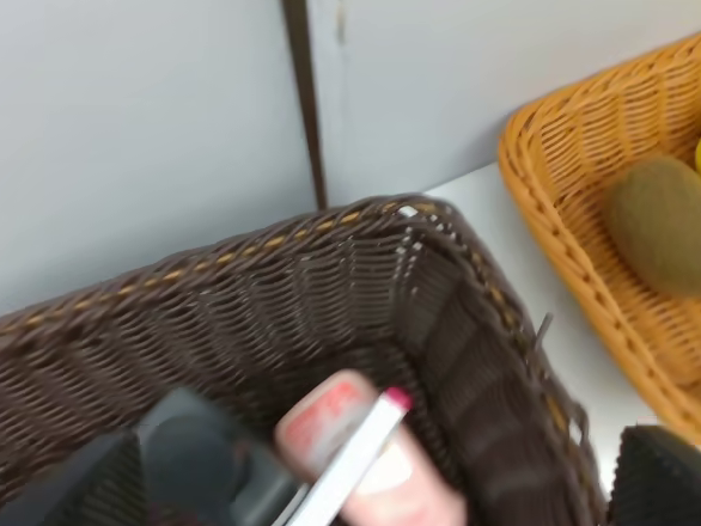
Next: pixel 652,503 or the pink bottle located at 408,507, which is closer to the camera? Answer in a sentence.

Pixel 652,503 and the pink bottle located at 408,507 differ in depth, and the closer of them is pixel 652,503.

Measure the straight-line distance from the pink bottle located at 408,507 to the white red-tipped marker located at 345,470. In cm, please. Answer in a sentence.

A string stretched from the pink bottle located at 408,507 to the white red-tipped marker located at 345,470 would measure 3.4 centimeters.

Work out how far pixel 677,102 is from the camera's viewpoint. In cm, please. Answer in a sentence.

Pixel 677,102 sits 40.7 centimeters from the camera.

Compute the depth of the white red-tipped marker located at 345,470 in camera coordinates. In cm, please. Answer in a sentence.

The distance from the camera to the white red-tipped marker located at 345,470 is 31.6 centimeters.

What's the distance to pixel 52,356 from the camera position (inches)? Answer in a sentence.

From the viewpoint of this photo, pixel 52,356 is 12.8 inches away.

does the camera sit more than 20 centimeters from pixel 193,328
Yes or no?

yes

